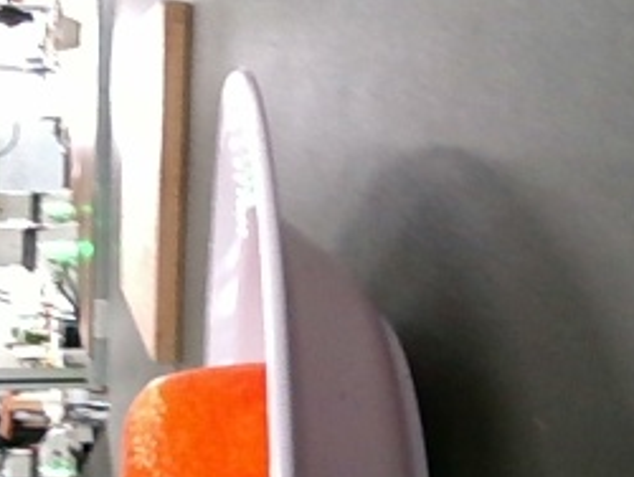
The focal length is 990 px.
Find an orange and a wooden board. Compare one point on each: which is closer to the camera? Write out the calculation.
Orange: pixel (199, 424), depth ≈ 19.5 cm
Wooden board: pixel (148, 209), depth ≈ 70.7 cm
Depths: 19.5 < 70.7
Closer to the camera: orange
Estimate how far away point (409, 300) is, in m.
0.231
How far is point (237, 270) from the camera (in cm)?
30.5
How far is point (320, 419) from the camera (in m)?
0.165
